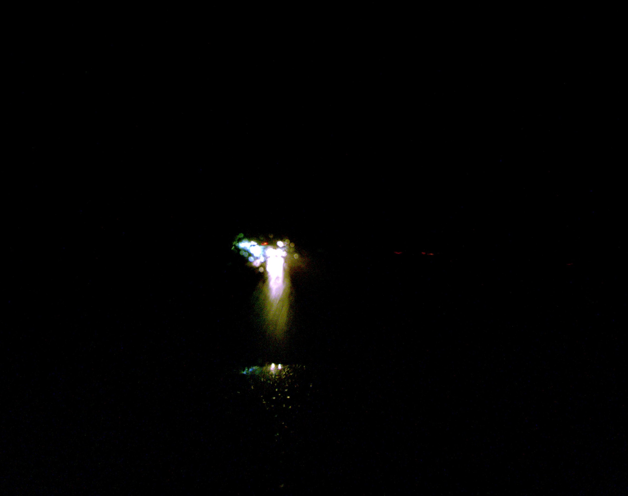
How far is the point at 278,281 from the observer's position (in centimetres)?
1134

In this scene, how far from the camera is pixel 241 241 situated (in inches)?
1254

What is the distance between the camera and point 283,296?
767cm

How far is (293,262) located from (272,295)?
15380 millimetres

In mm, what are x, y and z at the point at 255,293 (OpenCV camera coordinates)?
(-2269, 1662, 8438)

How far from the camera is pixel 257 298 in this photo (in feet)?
25.1

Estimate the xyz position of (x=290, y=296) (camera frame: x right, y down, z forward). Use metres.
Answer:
(-0.89, 1.62, 7.76)

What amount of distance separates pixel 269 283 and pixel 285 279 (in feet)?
5.08

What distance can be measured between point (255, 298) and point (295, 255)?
27306 mm

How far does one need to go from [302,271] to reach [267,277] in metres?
3.09

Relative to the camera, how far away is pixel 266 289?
9196 millimetres

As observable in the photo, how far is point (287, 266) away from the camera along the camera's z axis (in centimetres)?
1951

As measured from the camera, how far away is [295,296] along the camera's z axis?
759cm

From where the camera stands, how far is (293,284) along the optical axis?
10.2 m

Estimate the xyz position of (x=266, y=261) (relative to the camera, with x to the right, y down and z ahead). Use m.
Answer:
(-5.61, 1.26, 25.13)

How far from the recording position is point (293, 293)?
8183 millimetres
